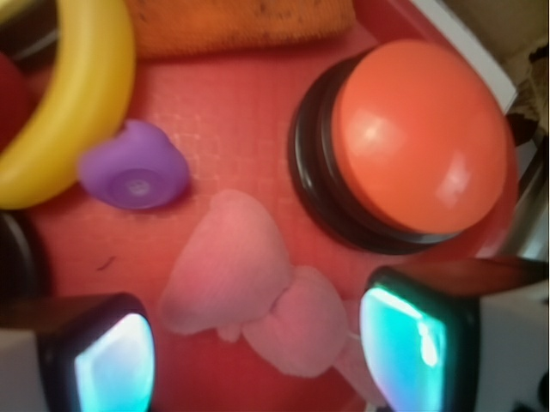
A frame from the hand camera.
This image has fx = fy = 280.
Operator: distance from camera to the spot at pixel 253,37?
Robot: I'd say 4.3 inches.
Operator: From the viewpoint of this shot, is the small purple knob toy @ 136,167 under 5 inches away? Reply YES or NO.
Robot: YES
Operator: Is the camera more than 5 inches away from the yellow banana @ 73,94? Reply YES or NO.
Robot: NO
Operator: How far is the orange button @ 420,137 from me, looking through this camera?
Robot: It's 3.7 inches away.
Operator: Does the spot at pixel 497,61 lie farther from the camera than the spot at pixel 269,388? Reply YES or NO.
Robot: YES
